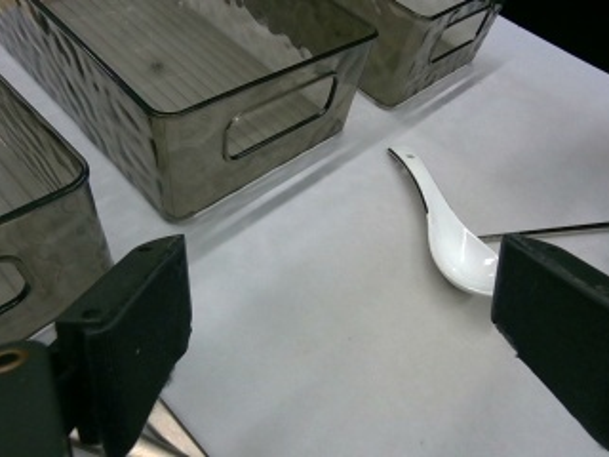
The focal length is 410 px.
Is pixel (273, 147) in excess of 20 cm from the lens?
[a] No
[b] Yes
b
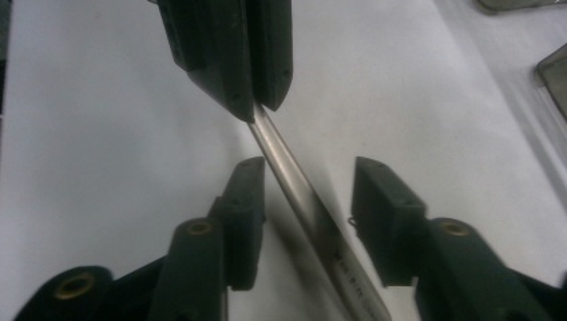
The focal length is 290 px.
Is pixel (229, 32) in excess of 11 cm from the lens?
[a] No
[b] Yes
a
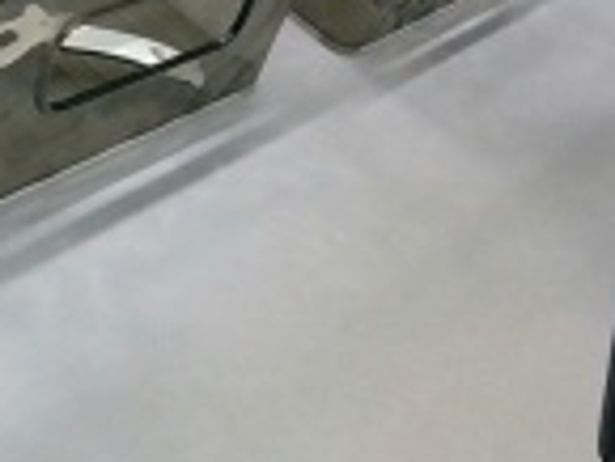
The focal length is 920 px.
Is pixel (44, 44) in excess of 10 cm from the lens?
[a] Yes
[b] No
a
